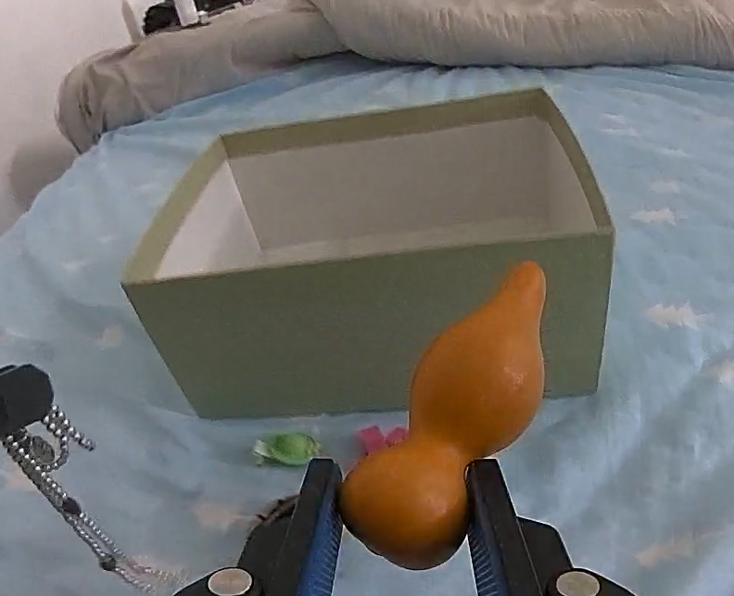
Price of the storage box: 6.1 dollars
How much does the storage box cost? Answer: 6.1 dollars
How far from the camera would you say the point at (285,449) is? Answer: 292 mm
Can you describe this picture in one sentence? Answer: A gripper holds an orange gourd-shaped object in front of an open green box on a bed with a light blue sheet, with a few small items lying nearby.
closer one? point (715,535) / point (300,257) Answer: point (715,535)
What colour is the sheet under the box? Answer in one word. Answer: Blue
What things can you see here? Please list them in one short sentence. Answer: I can see an orange gourd-shaped object, an open box, a beaded strand, a small green item, a pink item and some bedding.
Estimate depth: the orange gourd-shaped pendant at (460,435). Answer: 114 mm
